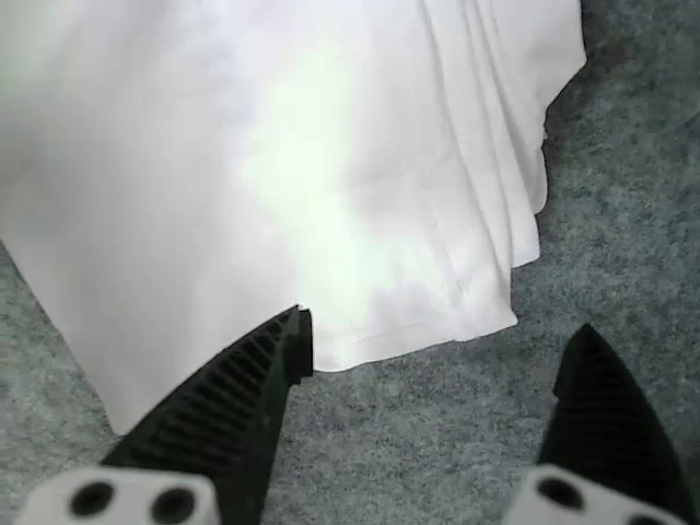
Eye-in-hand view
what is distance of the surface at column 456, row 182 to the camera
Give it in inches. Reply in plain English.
The depth of the surface at column 456, row 182 is 6in.

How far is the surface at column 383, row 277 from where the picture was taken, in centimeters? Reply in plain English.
The distance from the camera to the surface at column 383, row 277 is 18cm.

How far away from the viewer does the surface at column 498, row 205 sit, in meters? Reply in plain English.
The surface at column 498, row 205 sits 0.16m from the camera.

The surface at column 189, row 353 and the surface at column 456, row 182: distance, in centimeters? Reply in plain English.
Measured in 3D, the distance from the surface at column 189, row 353 to the surface at column 456, row 182 is 12cm.

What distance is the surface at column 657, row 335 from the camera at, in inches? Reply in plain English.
From the viewpoint of this photo, the surface at column 657, row 335 is 7in away.

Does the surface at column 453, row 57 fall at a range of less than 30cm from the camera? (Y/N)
Y

